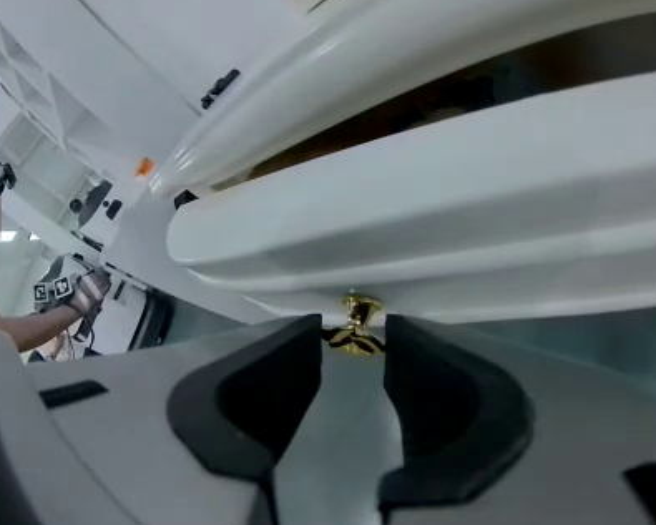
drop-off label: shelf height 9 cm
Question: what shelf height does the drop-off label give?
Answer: 9 cm

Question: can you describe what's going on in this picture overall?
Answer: a gripper with two dark fingers is lined up around a shiny metal knob on the front of a white drawer that looks partly open. the view is tilted, and off to the left there's a person's arm with a gloved hand in a bright, mostly white room.

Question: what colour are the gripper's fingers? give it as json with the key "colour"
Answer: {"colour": "black"}

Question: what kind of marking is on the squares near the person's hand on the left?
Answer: black and white marker patterns

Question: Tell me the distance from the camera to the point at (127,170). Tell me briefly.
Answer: Estimated at 113.5 centimetres.

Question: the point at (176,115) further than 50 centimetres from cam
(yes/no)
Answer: Yes.

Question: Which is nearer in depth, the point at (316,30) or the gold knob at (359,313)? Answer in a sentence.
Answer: The point at (316,30) is the nearer one.

